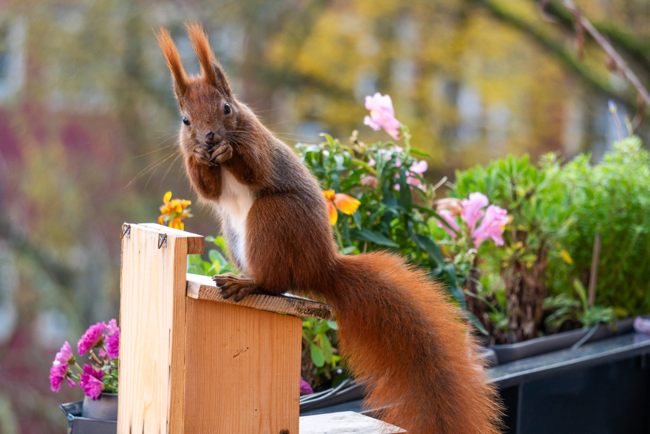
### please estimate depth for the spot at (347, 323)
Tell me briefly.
The spot at (347, 323) lies at roughly 73.3 cm from the camera.

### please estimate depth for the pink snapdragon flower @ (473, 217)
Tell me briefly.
The pink snapdragon flower @ (473, 217) lies at roughly 101.1 cm from the camera.

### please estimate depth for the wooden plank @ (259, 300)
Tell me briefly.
The wooden plank @ (259, 300) lies at roughly 68.9 cm from the camera.

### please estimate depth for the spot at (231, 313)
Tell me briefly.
The spot at (231, 313) lies at roughly 68.0 cm from the camera.

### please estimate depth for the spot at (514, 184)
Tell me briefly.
The spot at (514, 184) lies at roughly 113.7 cm from the camera.

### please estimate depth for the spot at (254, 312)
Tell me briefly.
The spot at (254, 312) lies at roughly 69.2 cm from the camera.

